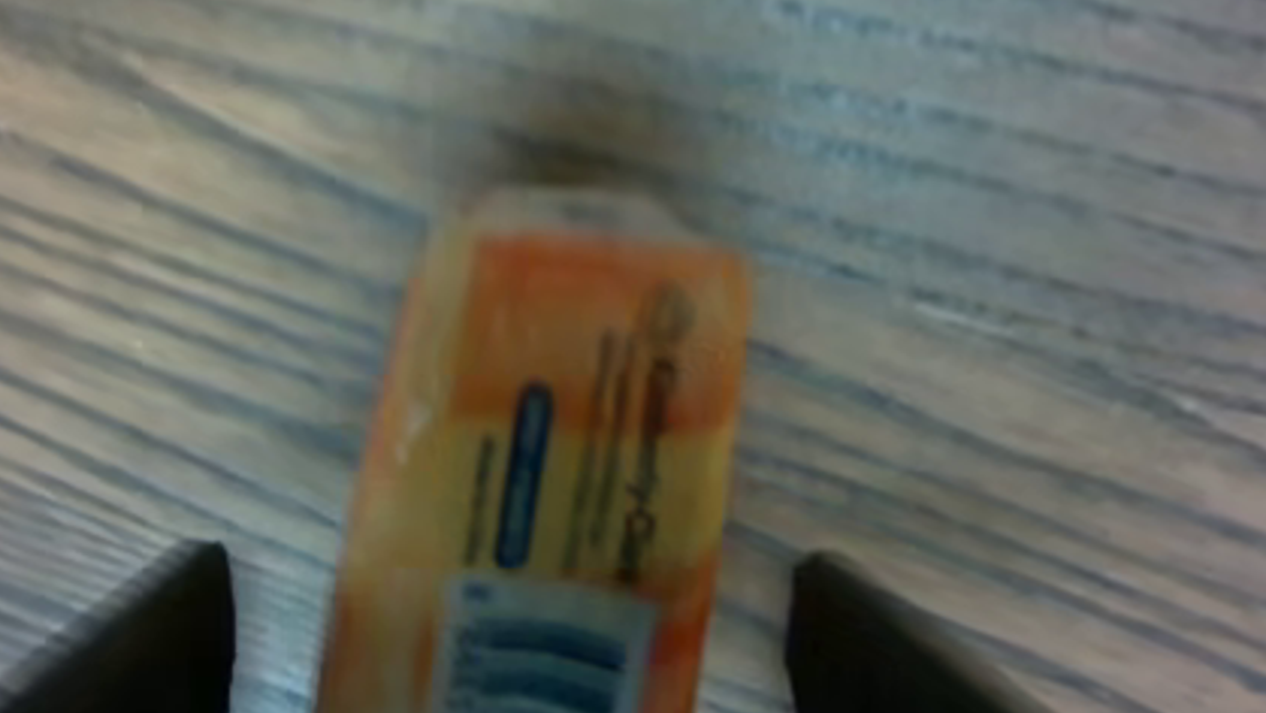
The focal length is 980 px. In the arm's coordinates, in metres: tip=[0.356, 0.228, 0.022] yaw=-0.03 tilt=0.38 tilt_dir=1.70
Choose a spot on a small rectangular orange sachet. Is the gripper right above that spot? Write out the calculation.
Small rectangular orange sachet: at (524, 590)
Going straight down, the gripper lands at: (518, 597)
Gap right in the picture ≈ 0.002 m
Gap up in the picture ≈ 0.011 m
Picture right, in the arm's axes = (cos(yaw), sin(yaw)) = (cos(-0.03), sin(-0.03)) = (1.000, -0.030)
Picture up, in the arm's axes = (-sin(yaw), cos(yaw)) = (0.030, 1.000)
Move = gap right × picture right + gap up × picture up = 0.002 × (1.000, -0.030) + 0.011 × (0.030, 1.000) = (0.002, 0.011) m
Target = tip + move = (0.356, 0.228) + (0.002, 0.011) = (0.358, 0.239) m
Distance to move = √(0.002² + 0.011²) = 0.011 m
Lined up (within 0.02 m)? 0.011 < 0.02, so yes
